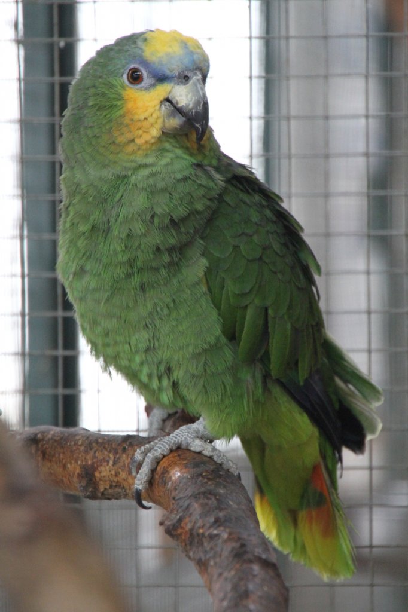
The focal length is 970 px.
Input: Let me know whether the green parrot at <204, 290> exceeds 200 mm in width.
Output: No.
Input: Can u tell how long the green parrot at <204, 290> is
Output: 30.5 cm.
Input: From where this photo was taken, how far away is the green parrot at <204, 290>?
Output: 51.0 cm.
